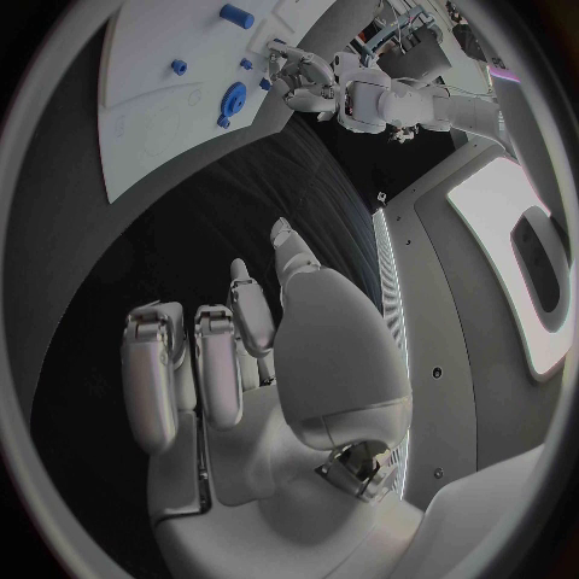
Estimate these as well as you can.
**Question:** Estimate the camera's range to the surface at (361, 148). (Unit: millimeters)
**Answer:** It's roughly 2410 mm from the lens.

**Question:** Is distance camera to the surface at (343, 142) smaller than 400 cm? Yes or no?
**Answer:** Yes.

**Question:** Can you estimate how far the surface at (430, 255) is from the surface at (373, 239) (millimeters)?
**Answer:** Around 1049 mm, point to point.

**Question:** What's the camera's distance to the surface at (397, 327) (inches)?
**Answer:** 55.3 in.

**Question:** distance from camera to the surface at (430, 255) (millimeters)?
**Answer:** Somewhere near 1455 mm.

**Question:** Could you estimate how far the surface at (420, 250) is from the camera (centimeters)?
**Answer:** Somewhere near 162.1 cm.

